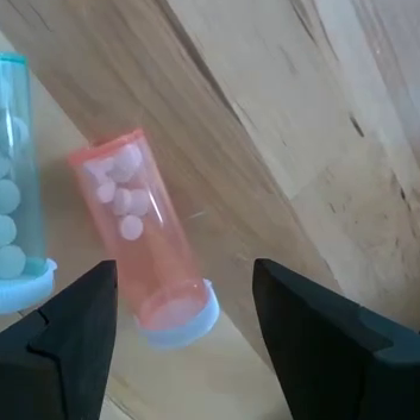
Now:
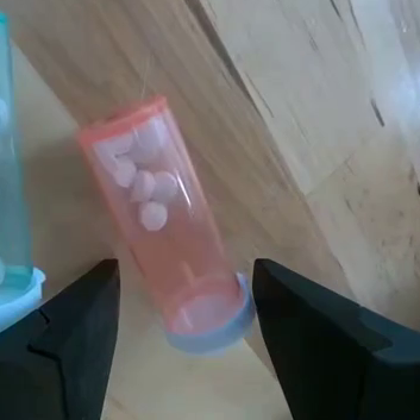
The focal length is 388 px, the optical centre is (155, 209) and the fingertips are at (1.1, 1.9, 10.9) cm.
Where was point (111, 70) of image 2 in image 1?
[113, 95]
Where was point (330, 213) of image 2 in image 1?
[314, 215]
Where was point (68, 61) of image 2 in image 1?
[77, 89]
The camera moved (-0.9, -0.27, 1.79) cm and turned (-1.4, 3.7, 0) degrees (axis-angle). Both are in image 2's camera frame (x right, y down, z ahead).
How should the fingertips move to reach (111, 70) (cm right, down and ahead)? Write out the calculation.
Match in image 1: (113, 95)
Lens distortion: small
Without the rotation = (113, 95) rotated by (1.4, -3.7, 0) degrees = (87, 84)
Shift in x = 87 - 111 = -24 px
Pixels from centre = 87 - 155 = -68 px
Depth = (focal length * move right - pixels from centre * move ahead) / shift = (388 * (-0.9) - (-68) * 1.79) / (-24) = (-349.2 - (-121.72)) / (-24) = -227.48 / (-24) = 9.5 cm
Right of the camera = (x - centre x) * depth / focal length = (111 - 155) * 9.5 / 388 = -1.1 cm
Down from the camera = (y - centre y) * depth / focal length = (70 - 209) * 9.5 / 388 = -3.4 cm
From the fingertips = (right, down, depth) - fingertips = (-1.1, -3.4, 9.5) - (1.1, 1.9, 10.9) = (-2.2, -5.3, -1.4) cm
Is that point where the fingertips would close? no
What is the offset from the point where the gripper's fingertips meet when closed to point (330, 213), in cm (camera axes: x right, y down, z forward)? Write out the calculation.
Match in image 1: (314, 215)
Lens distortion: small
Without the rotation = (314, 215) rotated by (1.4, -3.7, 0) degrees = (285, 205)
Shift in x = 285 - 330 = -45 px
Pixels from centre = 285 - 155 = 130 px
Depth = (focal length * move right - pixels from centre * move ahead) / shift = (388 * (-0.9) - 130 * 1.79) / (-45) = (-349.2 - 232.7) / (-45) = -581.9 / (-45) = 12.9 cm
Right of the camera = (x - centre x) * depth / focal length = (330 - 155) * 12.9 / 388 = 5.8 cm
Down from the camera = (y - centre y) * depth / focal length = (213 - 209) * 12.9 / 388 = 0.1 cm
From the fingertips = (right, down, depth) - fingertips = (5.8, 0.1, 12.9) - (1.1, 1.9, 10.9) = (4.7, -1.8, 2.0) cm
Is that point where the fingertips would close? no
